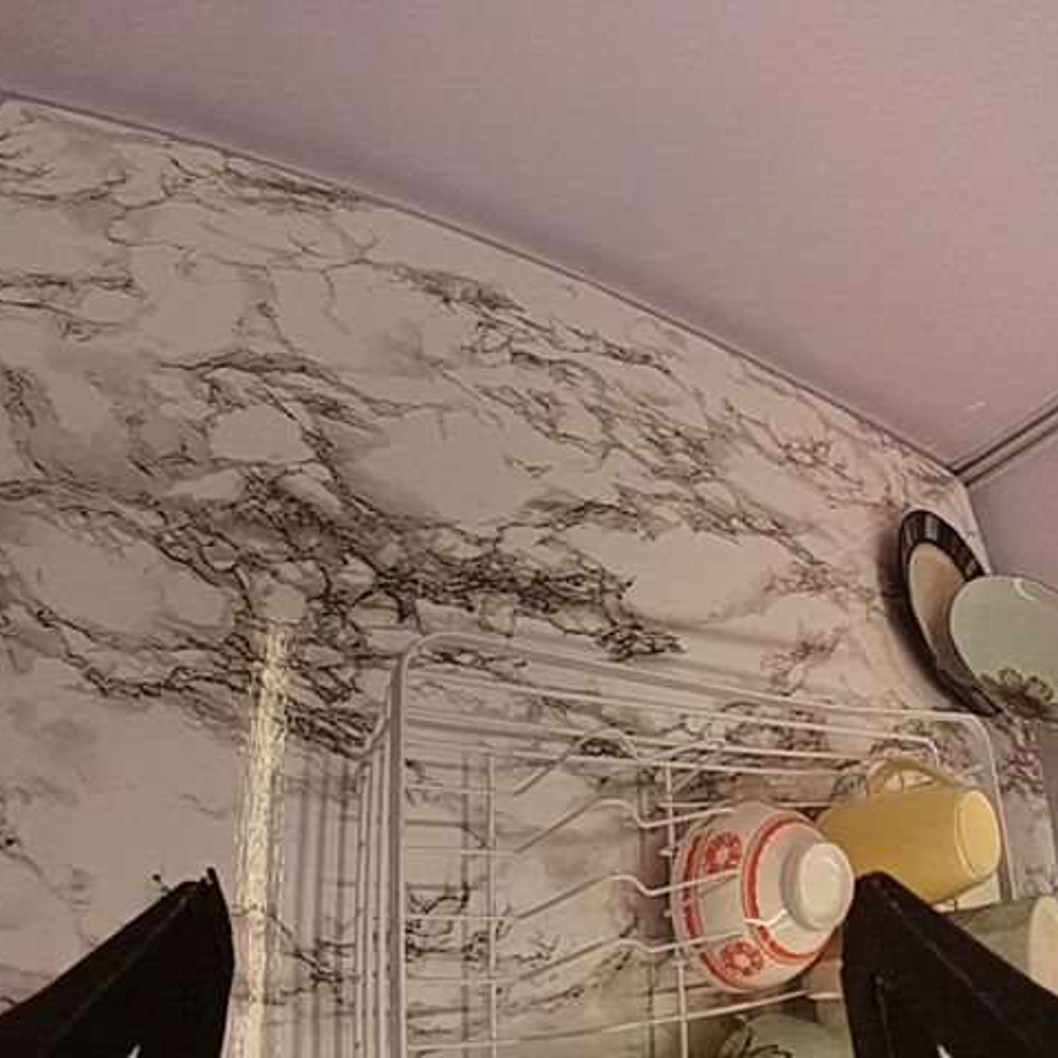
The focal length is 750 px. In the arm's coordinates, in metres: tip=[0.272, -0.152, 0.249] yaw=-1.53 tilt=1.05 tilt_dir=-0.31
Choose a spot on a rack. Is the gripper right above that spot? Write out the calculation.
Rack: pixel (536, 781)
Spot straight below the gripper: (246, 916)
Offset right in the picture: about 0.142 m
Offset up in the picture: about 0.080 m
Picture right, in the arm's axes = (cos(yaw), sin(yaw)) = (cos(-1.53), sin(-1.53)) = (0.041, -0.999)
Picture up, in the arm's axes = (-sin(yaw), cos(yaw)) = (0.999, 0.041)
Move = offset right * picture right + offset up * picture up = 0.142 * (0.041, -0.999) + 0.080 * (0.999, 0.041) = (0.086, -0.139) m
Goal = tip + move = (0.272, -0.152) + (0.086, -0.139) = (0.358, -0.291) m
Length of the move = sqrt(0.086^2 + (-0.139)^2) = 0.163 m
Lined up (within 0.02 m)? 0.163 >= 0.02, so no
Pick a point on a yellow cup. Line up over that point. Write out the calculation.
Yellow cup: pixel (933, 836)
Spot straight below the gripper: (246, 916)
Offset right in the picture: about 0.329 m
Offset up in the picture: about 0.032 m
Picture right, in the arm's axes = (cos(yaw), sin(yaw)) = (cos(-1.53), sin(-1.53)) = (0.041, -0.999)
Picture up, in the arm's axes = (-sin(yaw), cos(yaw)) = (0.999, 0.041)
Move = offset right * picture right + offset up * picture up = 0.329 * (0.041, -0.999) + 0.032 * (0.999, 0.041) = (0.045, -0.327) m
Goal = tip + move = (0.272, -0.152) + (0.045, -0.327) = (0.317, -0.479) m
Length of the move = sqrt(0.045^2 + (-0.327)^2) = 0.330 m
Lined up already (within 0.02 m)? 0.330 >= 0.02, so no
